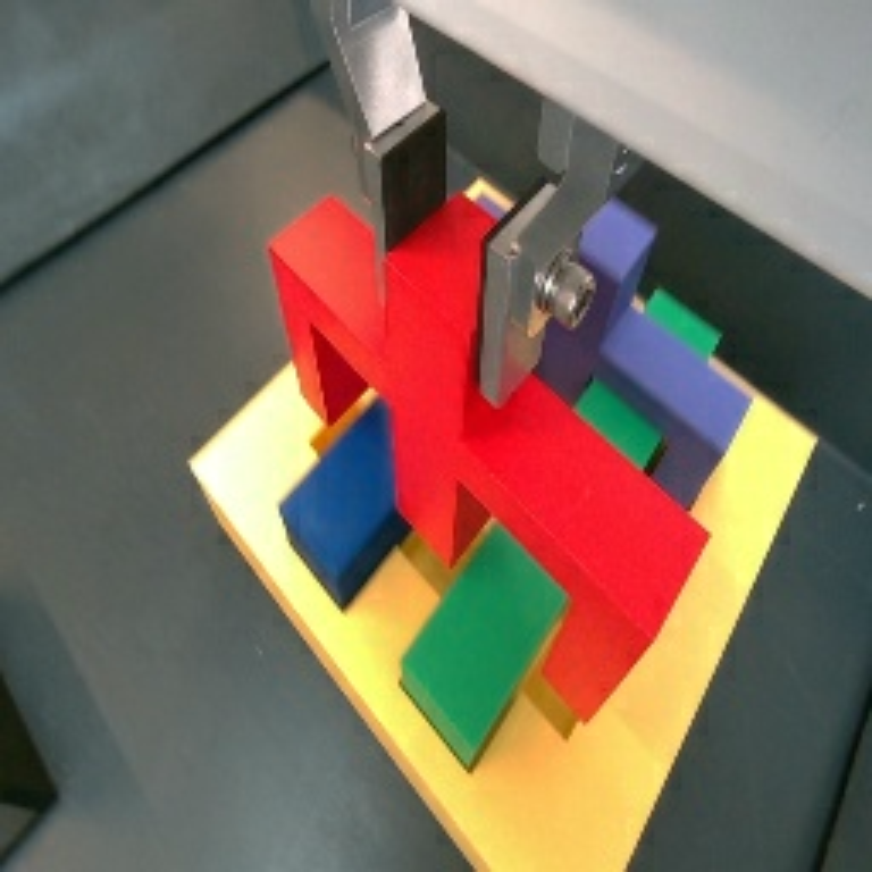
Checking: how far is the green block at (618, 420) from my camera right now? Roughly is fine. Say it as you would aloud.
ten inches
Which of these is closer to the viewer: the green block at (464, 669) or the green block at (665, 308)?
the green block at (464, 669)
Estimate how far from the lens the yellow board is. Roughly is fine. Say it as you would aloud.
eight inches
